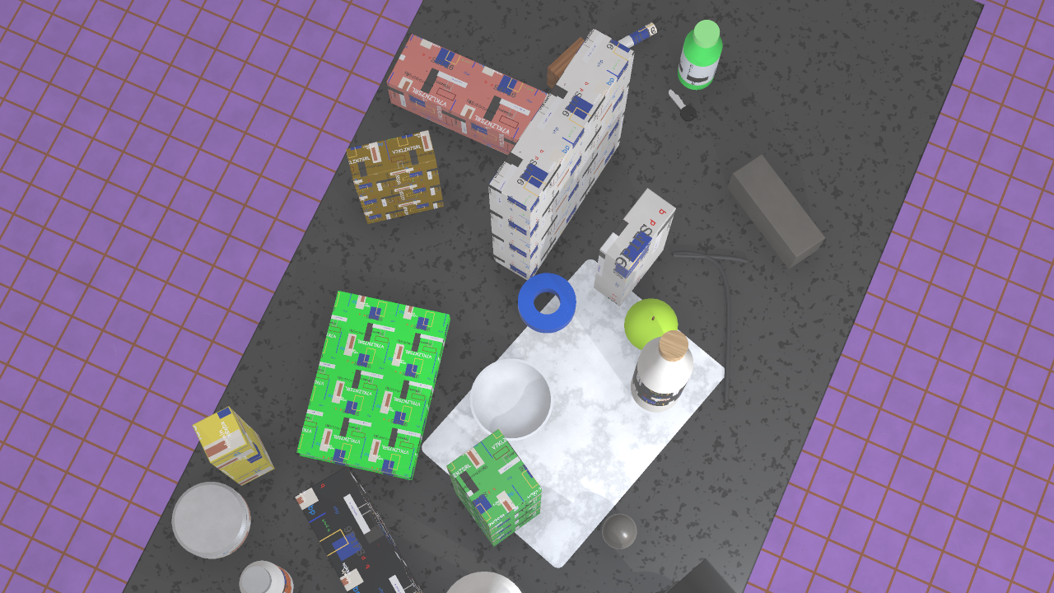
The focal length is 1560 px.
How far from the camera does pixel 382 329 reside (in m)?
1.826

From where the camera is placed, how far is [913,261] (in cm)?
268.3

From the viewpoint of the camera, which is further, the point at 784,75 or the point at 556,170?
the point at 784,75

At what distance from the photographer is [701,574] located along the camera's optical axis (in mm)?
1417

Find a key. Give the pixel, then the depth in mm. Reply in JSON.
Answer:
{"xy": [683, 108], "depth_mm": 1918}

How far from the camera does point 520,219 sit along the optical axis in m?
1.642

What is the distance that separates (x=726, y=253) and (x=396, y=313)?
40.3 cm

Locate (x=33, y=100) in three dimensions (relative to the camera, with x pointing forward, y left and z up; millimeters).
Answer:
(2756, 875, 346)

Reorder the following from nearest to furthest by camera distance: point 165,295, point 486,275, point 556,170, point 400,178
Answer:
1. point 556,170
2. point 400,178
3. point 486,275
4. point 165,295

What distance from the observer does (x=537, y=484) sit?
1581mm

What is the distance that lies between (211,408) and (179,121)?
1.704 ft

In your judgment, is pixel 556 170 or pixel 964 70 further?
pixel 964 70

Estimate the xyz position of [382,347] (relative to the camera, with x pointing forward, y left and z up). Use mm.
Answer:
(1821, 169, -60)

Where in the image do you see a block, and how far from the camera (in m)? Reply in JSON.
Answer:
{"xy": [775, 211], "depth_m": 1.830}

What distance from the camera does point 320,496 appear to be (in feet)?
5.238

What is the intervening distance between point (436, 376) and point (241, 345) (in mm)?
901

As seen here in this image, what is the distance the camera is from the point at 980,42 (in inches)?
109.63

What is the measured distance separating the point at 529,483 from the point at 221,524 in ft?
1.300

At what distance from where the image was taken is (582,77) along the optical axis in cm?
162.4
